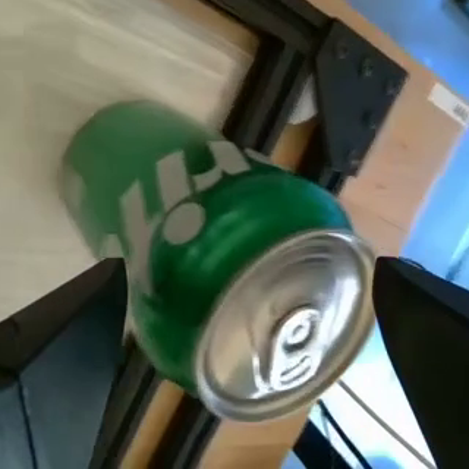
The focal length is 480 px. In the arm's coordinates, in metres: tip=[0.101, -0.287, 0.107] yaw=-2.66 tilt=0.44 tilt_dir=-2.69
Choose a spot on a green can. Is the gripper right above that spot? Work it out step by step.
Green can: pixel (211, 286)
Spot straight below the gripper: (254, 282)
Offset right in the picture ≈ -0.012 m
Offset up in the picture ≈ 0.003 m
Picture right, in the arm's axes = (cos(yaw), sin(yaw)) = (cos(-2.66), sin(-2.66)) = (-0.886, -0.463)
Picture up, in the arm's axes = (-sin(yaw), cos(yaw)) = (0.463, -0.886)
Move = offset right × picture right + offset up × picture up = -0.012 × (-0.886, -0.463) + 0.003 × (0.463, -0.886) = (0.012, 0.003) m
Goal = tip + move = (0.101, -0.287) + (0.012, 0.003) = (0.113, -0.284) m
Length of the move = √(0.012² + 0.003²) = 0.012 m
Lined up (within 0.02 m)? 0.012 < 0.02, so yes
